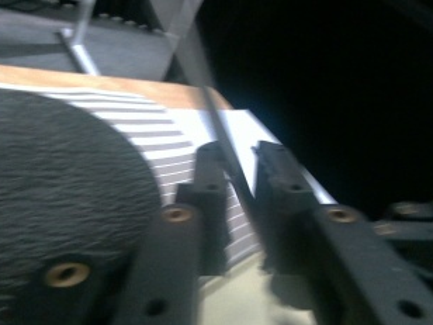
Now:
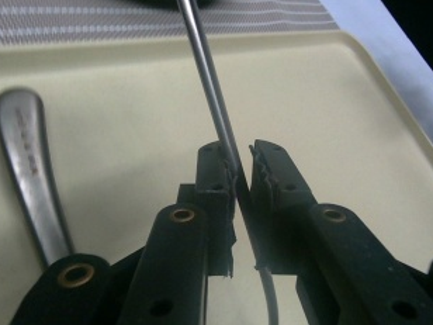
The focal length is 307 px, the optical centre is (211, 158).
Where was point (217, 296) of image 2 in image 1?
out of view
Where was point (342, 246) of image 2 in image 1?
on the gripper
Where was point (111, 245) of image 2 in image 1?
out of view
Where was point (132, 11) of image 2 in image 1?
out of view
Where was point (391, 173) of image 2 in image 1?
out of view
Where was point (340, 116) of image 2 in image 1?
out of view
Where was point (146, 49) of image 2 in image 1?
out of view
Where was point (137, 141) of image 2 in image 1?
out of view
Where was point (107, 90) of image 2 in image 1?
out of view
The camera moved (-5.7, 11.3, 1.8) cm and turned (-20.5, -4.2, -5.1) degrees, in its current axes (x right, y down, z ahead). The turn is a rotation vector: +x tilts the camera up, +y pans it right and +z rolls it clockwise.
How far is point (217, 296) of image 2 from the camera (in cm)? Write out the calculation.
Match in image 1: out of view, so can't triangulate
Depth ~ 13.6 cm
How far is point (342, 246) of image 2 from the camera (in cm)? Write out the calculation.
Match in image 1: it moves with the camera, so can't triangulate
Depth ~ 5.8 cm
